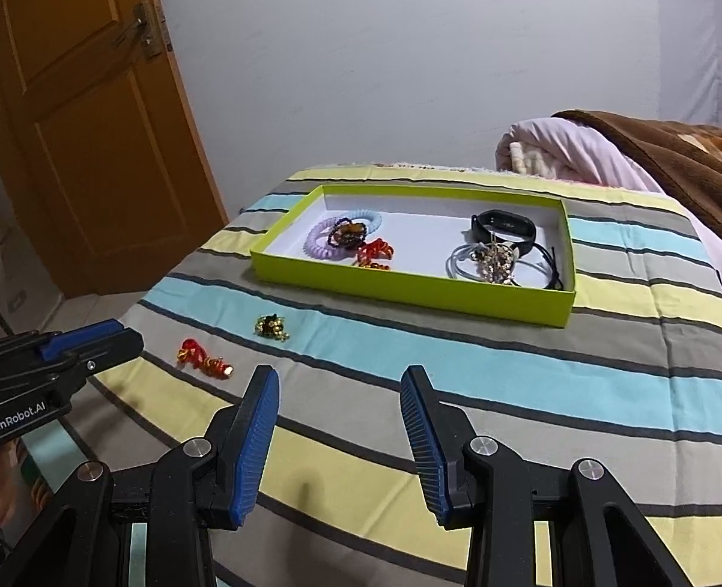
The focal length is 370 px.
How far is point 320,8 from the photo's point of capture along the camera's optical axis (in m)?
0.990

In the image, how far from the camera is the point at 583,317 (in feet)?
0.814

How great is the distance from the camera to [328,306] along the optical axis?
0.305 metres

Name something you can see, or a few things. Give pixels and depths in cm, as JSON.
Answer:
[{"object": "orange wooden door", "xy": [87, 133], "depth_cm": 89.9}]

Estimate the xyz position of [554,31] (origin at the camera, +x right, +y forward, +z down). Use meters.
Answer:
(0.768, 1.011, -0.993)

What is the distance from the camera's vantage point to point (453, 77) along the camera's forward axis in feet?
3.800

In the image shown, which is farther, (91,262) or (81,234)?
(91,262)

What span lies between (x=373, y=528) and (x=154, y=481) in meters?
0.139

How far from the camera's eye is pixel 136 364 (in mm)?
279

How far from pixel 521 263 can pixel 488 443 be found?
262 millimetres

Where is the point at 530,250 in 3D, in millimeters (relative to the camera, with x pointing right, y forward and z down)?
(156, 312, -38)

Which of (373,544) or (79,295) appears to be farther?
(79,295)

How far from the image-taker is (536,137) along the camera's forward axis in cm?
64.2

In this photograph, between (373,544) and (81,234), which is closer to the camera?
(373,544)

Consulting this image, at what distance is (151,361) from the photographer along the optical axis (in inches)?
11.01

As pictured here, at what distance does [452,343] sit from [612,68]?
162.6cm

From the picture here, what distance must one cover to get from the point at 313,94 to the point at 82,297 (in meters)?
1.388

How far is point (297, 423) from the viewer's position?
222mm
